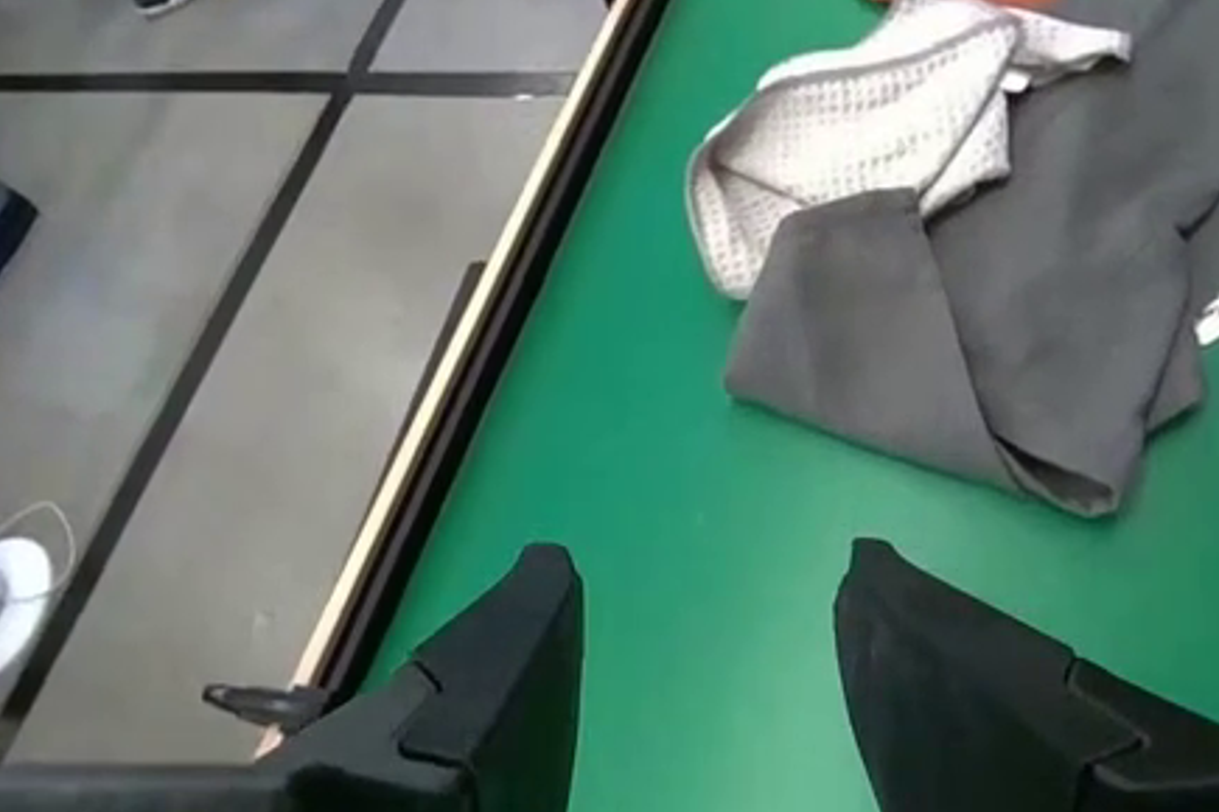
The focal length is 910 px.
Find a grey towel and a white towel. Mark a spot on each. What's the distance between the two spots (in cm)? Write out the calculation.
Grey towel: pixel (970, 337), depth ~ 43.0 cm
White towel: pixel (872, 116), depth ~ 47.3 cm
Difference in the image plane ~ 12.5 cm
Depth difference = 47.3 - 43.0 = 4.3 cm
Total distance = sqrt(difference in the image plane**2 + depth difference**2) = sqrt(12.5**2 + 4.3**2) = 13.2 cm
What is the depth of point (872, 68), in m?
0.472
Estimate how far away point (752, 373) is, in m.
0.470
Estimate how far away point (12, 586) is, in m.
1.886
